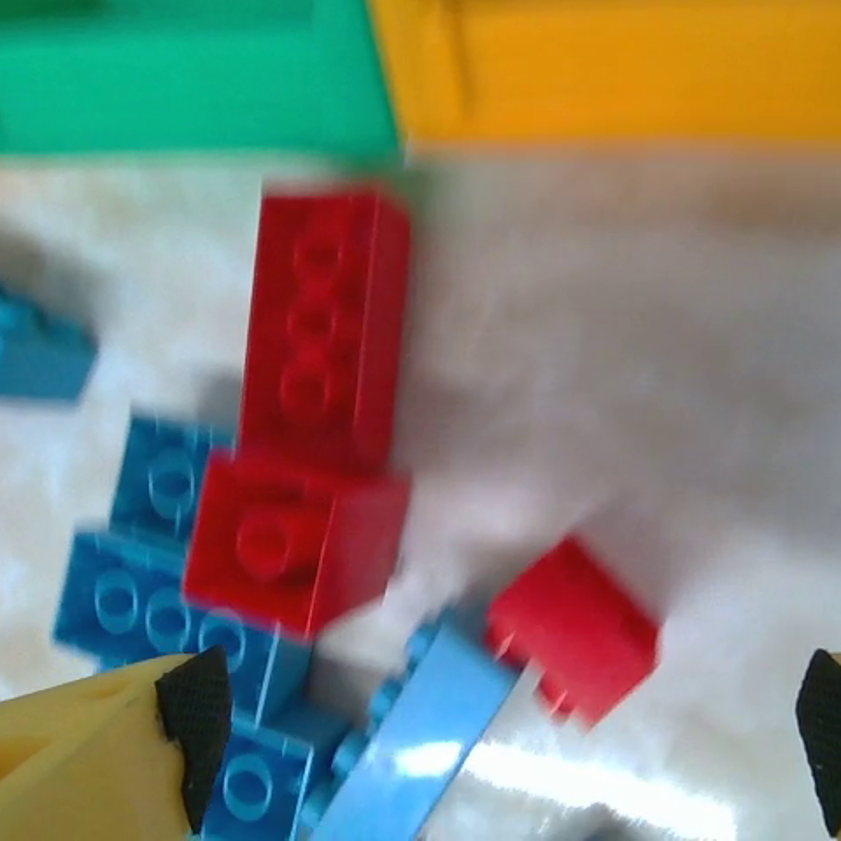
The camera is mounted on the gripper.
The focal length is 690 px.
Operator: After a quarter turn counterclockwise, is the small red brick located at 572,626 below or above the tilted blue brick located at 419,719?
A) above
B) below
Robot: A) above
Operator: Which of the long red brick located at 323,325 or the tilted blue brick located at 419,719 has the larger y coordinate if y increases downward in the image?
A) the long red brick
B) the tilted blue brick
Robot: B) the tilted blue brick
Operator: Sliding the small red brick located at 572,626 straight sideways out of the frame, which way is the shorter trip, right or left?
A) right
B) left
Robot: A) right
